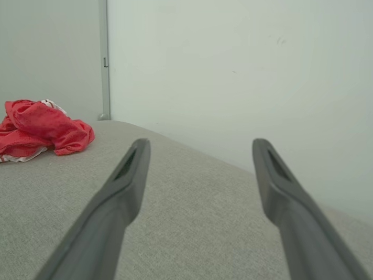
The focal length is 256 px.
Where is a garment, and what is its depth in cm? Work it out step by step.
Location: (35, 132)
Edge pixels: (35, 101), (37, 156)
Size in the image = √((37 - 35)² + (156 - 101)²) = 55 px
Real size ≈ 9.8 cm
Distance from the camera = focal length · real size / size in the image = 256 · 9.8 / 55 = 45.6 cm
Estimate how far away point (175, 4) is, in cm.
73.1
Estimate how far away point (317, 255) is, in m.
0.062
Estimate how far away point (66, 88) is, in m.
0.874
